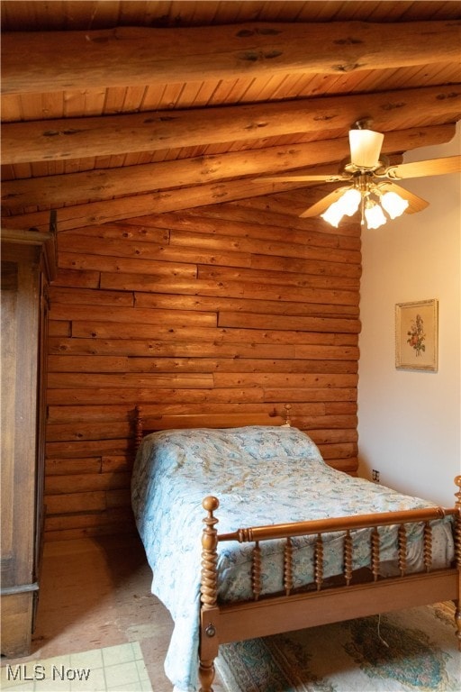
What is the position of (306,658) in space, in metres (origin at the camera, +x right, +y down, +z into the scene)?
(0.40, 1.66, 2.55)

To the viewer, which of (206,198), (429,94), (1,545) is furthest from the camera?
(206,198)

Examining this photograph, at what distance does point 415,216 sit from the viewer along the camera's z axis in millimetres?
4520

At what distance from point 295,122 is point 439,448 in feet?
9.81

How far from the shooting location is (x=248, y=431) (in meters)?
4.33

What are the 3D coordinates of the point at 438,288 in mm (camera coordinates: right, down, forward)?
(1857, -512, 4285)

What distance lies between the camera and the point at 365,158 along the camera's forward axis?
2.51m

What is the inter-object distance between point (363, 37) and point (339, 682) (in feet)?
10.2

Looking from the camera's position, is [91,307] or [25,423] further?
[91,307]

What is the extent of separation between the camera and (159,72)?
6.35ft

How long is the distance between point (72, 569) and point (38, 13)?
11.4 ft

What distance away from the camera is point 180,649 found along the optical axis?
83.3 inches

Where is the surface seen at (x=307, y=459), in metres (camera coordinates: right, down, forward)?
(0.67, 0.99, 4.18)

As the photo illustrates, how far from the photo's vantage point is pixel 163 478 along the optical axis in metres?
3.45

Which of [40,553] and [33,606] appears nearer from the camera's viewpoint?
[33,606]

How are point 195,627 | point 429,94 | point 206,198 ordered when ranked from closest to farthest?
point 195,627 < point 429,94 < point 206,198

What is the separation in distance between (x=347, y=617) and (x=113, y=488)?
2.48 m

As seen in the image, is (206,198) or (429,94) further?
(206,198)

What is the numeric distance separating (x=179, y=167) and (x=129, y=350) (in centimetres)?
175

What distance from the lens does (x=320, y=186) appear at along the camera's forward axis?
16.8ft

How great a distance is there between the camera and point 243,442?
420cm

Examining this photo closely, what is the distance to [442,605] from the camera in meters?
3.17

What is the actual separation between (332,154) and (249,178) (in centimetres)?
67
